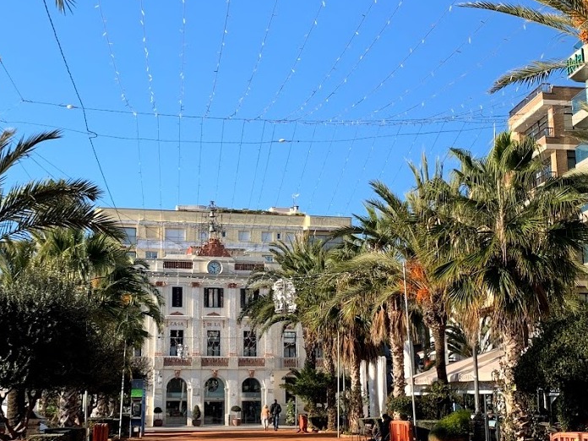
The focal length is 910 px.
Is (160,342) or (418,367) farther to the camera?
(160,342)

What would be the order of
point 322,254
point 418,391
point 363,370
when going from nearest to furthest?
point 418,391, point 322,254, point 363,370

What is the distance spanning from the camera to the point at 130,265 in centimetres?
4545

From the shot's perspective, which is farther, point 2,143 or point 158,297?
point 158,297

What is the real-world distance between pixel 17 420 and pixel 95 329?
3529 mm

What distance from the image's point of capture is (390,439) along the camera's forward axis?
3274 centimetres

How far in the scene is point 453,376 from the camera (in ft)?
114

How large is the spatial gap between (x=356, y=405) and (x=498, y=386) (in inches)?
733

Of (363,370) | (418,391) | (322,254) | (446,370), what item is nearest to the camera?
(446,370)

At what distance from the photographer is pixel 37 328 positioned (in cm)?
2264

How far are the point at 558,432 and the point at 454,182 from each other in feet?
35.1

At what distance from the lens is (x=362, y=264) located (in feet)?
115

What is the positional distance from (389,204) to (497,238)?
10.6m

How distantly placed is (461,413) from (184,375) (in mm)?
48025

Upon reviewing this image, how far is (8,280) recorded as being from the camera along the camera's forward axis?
31.4m

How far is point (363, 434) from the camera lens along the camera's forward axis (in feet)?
137

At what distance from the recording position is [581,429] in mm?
21254

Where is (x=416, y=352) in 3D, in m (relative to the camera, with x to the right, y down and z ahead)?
(7.55, 8.18, 57.38)

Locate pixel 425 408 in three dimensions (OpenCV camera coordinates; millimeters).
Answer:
(4871, 7019, 34689)

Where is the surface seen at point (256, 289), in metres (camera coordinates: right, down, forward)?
(-2.87, 5.18, 68.71)

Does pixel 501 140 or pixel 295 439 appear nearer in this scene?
pixel 501 140

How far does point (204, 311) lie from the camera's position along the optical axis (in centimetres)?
7531

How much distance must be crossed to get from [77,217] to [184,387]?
187 ft
